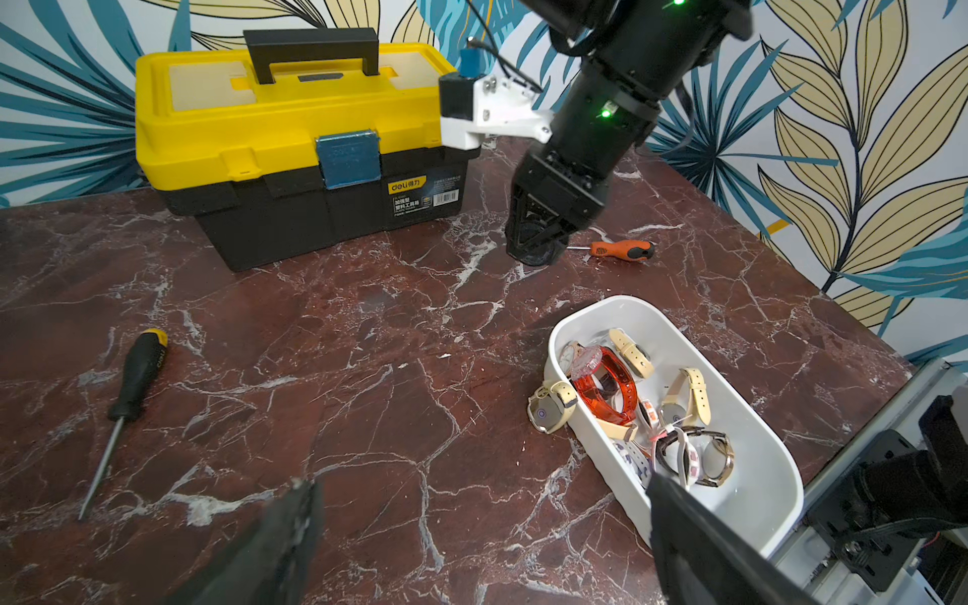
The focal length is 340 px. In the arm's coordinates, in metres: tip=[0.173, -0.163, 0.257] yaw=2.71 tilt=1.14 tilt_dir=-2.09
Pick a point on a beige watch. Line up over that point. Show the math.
Beige watch: at (547, 406)
Where the gripper would land: (432, 554)
Error right in the picture ≈ 0.106 m
Error up in the picture ≈ 0.116 m
Picture right, in the arm's axes = (cos(yaw), sin(yaw)) = (cos(2.71), sin(2.71)) = (-0.908, 0.418)
Picture up, in the arm's axes = (-sin(yaw), cos(yaw)) = (-0.418, -0.908)
Move = error right × picture right + error up × picture up = 0.106 × (-0.908, 0.418) + 0.116 × (-0.418, -0.908) = (-0.145, -0.061) m
New position = tip + move = (0.173, -0.163) + (-0.145, -0.061) = (0.028, -0.224) m
Distance to move = √((-0.145)² + (-0.061)²) = 0.157 m
Lined up to begin with (within 0.02 m)? 0.157 ≥ 0.02, so no
